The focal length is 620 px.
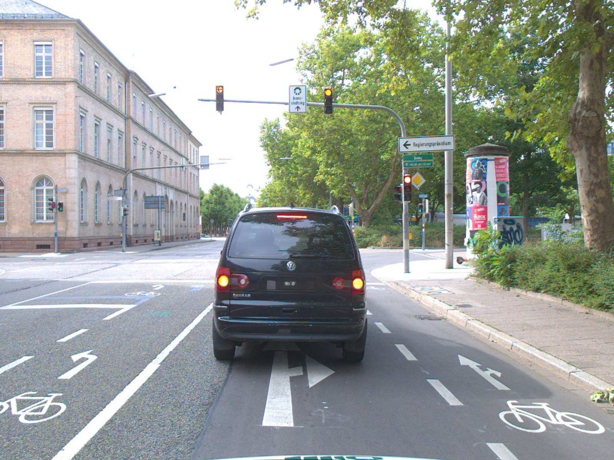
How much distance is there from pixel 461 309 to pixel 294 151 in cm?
5070

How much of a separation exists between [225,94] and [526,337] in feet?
48.0

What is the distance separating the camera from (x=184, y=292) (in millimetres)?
14562

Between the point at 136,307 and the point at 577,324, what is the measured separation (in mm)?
7710

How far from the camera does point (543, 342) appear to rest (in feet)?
26.4

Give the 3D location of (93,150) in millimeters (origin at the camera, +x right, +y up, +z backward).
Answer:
(-14436, 5163, -41813)

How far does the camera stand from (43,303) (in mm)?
12629

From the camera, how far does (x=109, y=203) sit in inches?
1821

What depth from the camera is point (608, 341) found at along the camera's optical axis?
790cm

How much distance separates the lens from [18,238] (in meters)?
37.9

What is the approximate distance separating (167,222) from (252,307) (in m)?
62.2

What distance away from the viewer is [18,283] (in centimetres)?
1769

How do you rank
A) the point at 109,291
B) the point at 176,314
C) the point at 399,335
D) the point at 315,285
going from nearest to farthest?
the point at 315,285
the point at 399,335
the point at 176,314
the point at 109,291

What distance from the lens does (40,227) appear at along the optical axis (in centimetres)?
3791

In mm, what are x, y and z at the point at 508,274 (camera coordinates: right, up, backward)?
(4558, -960, -14071)

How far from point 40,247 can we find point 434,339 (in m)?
34.6

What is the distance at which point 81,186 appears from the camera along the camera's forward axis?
39091 mm

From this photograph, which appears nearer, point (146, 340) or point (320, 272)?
point (320, 272)

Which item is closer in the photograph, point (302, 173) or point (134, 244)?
point (134, 244)

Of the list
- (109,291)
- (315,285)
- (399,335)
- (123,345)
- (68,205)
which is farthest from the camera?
(68,205)

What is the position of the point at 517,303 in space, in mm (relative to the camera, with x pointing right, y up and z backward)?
(3922, -1295, -11588)

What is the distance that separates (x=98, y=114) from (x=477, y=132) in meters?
29.2

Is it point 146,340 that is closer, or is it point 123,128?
point 146,340
